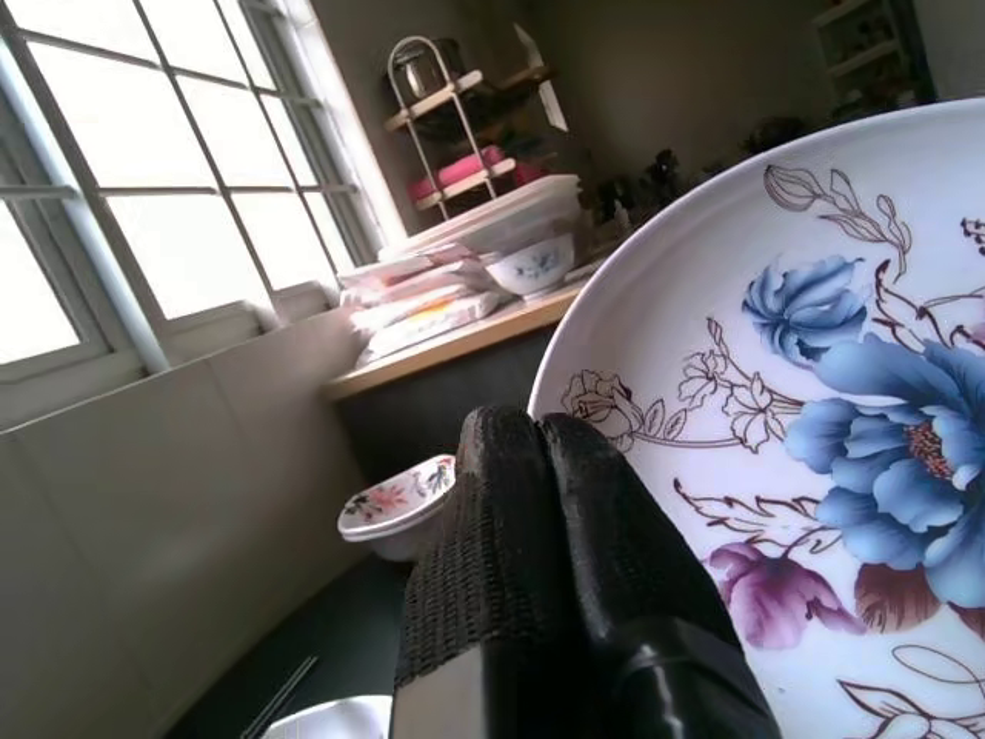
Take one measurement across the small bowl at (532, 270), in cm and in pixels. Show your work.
Actual size ~ 9.9 cm
Edge pixels: (499, 284), (575, 254)
Size in the image = sqrt((575 - 499)**2 + (284 - 254)**2) = 82 px
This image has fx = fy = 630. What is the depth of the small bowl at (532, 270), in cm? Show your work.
Depth = focal length * actual size / size in the image = 630 * 9.9 / 82 = 76.1 cm
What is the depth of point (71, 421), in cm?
48.4
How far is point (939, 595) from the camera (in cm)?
13.4
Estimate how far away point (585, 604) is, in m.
0.064
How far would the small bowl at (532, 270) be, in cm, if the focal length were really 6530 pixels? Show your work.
Depth = focal length * actual size / size in the image = 6530 * 9.9 / 82 = 788.4 cm
